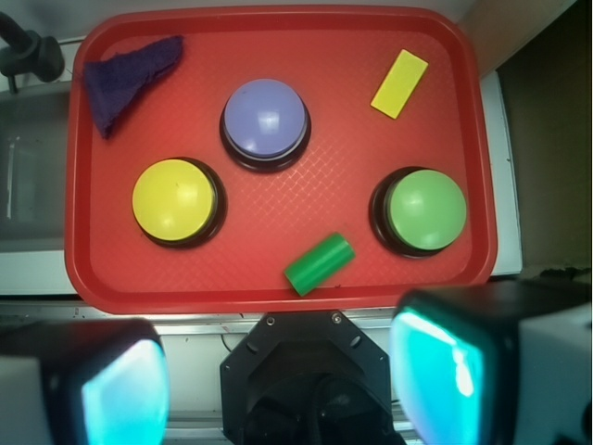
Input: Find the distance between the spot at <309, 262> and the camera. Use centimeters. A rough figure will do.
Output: 28cm
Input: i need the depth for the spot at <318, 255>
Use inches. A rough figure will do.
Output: 11in
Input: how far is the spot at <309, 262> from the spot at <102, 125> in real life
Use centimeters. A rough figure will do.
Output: 24cm
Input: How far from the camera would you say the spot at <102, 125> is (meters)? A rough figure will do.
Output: 0.29m
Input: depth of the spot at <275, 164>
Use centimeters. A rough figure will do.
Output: 29cm
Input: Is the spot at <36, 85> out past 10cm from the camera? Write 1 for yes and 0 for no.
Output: 1
